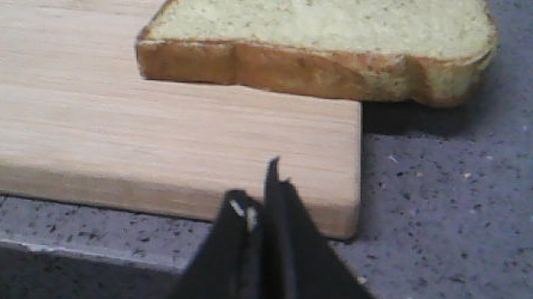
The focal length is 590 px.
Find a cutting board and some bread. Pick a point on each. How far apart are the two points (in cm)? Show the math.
Cutting board: at (10, 90), depth: about 23.3 cm
Bread: at (334, 25), depth: about 24.7 cm
Gap across the image: about 13.3 cm
Depth gap = 24.7 - 23.3 = 1.4 cm
Distance = sqrt(gap across the image^2 + depth gap^2) = sqrt(13.3^2 + 1.4^2) = 13.4 cm
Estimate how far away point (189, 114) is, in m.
0.222
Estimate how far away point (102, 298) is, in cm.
19.2
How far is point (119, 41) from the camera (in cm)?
26.8
